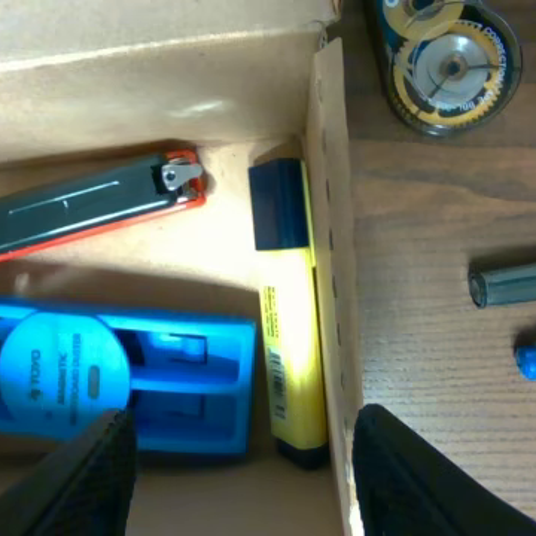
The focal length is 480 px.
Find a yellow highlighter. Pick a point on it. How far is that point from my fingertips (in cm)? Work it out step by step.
Where the fingertips would meet: pixel (240, 443), depth: about 9.5 cm
Yellow highlighter: pixel (277, 177), depth: about 18.0 cm
Forward = object depth - fingertip depth = 18.0 - 9.5 = 8.5 cm
Right of the fingertips: about 1.4 cm
Down from the fingertips: about -6.7 cm
Total distance = sqrt(forward^2 + right^2 + down^2) = sqrt(8.5^2 + 1.4^2 + (-6.7)^2) = 10.9 cm
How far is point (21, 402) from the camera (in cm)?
18.8
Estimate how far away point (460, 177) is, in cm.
19.3
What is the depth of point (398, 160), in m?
0.20
